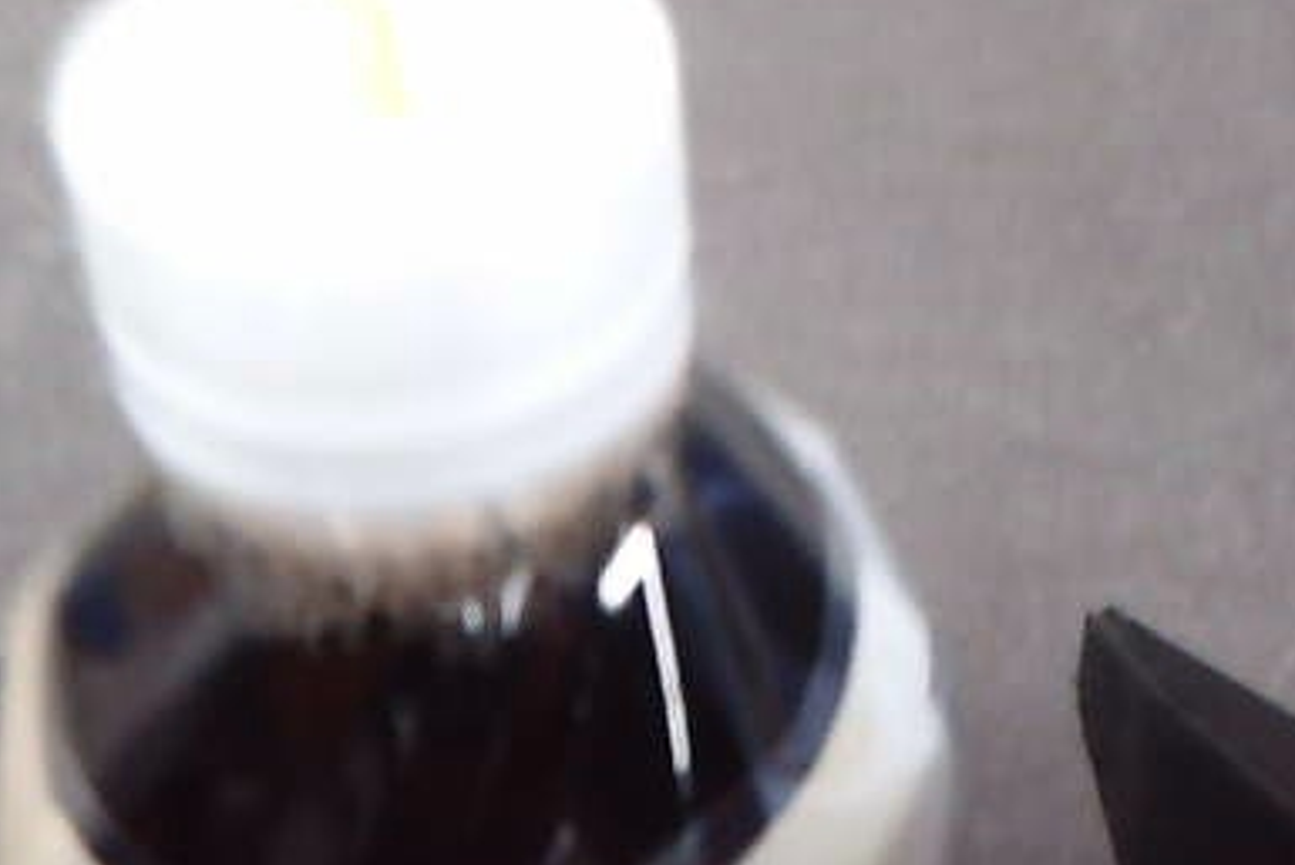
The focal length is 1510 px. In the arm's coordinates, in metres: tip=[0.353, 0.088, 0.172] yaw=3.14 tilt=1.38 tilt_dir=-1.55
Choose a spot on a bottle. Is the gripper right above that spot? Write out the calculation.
Bottle: at (472, 745)
Spot straight below the gripper: (604, 665)
Error right in the picture ≈ -0.004 m
Error up in the picture ≈ -0.036 m
Picture right, in the arm's axes = (cos(yaw), sin(yaw)) = (cos(3.14), sin(3.14)) = (-1.000, 0.002)
Picture up, in the arm's axes = (-sin(yaw), cos(yaw)) = (-0.002, -1.000)
Move = error right × picture right + error up × picture up = -0.004 × (-1.000, 0.002) + (-0.036) × (-0.002, -1.000) = (0.004, 0.036) m
Target = tip + move = (0.353, 0.088) + (0.004, 0.036) = (0.357, 0.124) m
Distance to move = √(0.004² + 0.036²) = 0.036 m
Lined up (within 0.02 m)? 0.036 ≥ 0.02, so no
